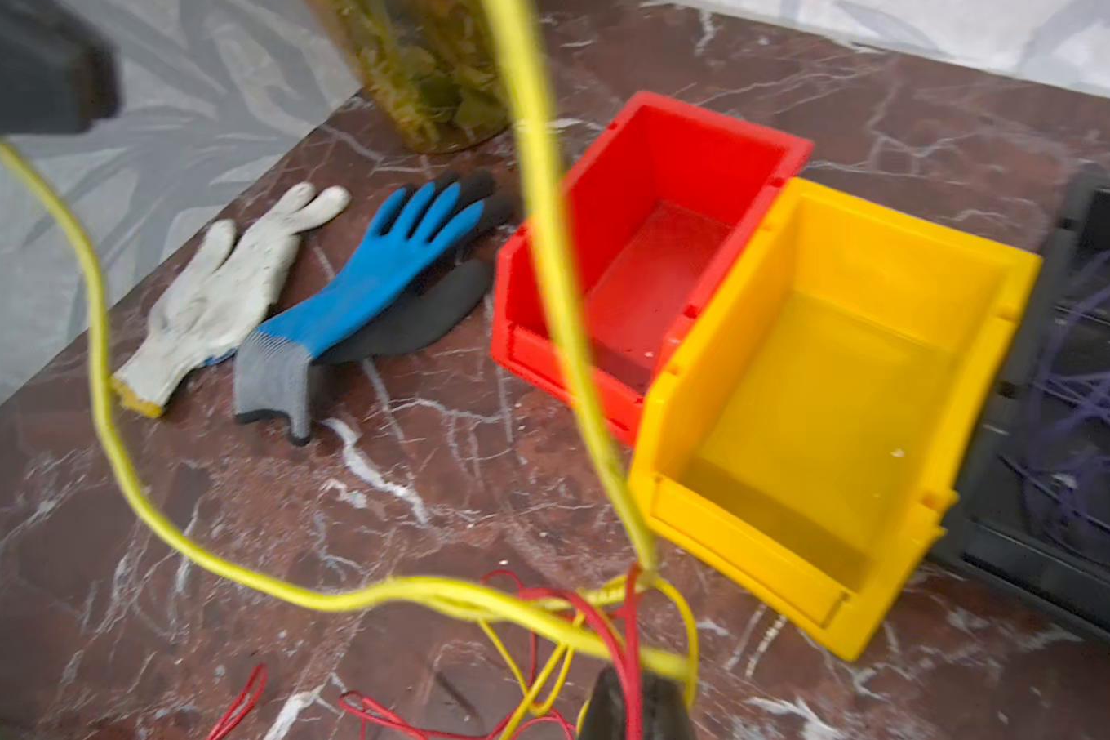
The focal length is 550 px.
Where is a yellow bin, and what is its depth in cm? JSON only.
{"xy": [815, 398], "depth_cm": 31.6}
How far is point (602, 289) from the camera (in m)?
0.382
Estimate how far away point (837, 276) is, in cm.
31.7
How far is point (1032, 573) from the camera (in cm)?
22.6
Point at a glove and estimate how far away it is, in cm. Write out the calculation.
Pixel: (222, 296)
Edges: (135, 411), (301, 183)
Size in the image = sqrt((301 - 135)^2 + (411 - 183)^2) = 282 px
True size: about 21.6 cm
Distance = focal length * true size / size in the image = 550 * 21.6 / 282 = 42.1 cm
